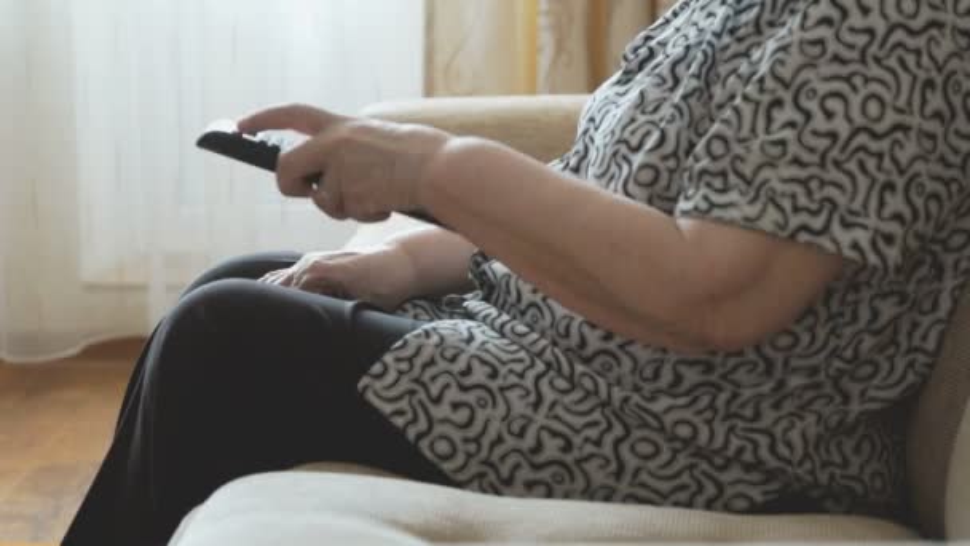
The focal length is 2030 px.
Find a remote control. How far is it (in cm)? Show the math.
Position in the image: (260, 152)
Endpoints: (203, 133), (439, 222)
Apparent span = sqrt((439 - 203)**2 + (222 - 133)**2) = 252 px
Actual span ~ 19.0 cm
Depth = focal length * actual span / apparent span = 2030 * 19.0 / 252 = 153.1 cm
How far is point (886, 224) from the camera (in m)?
1.343
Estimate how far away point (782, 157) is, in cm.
134.9
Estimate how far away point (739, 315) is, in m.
1.368
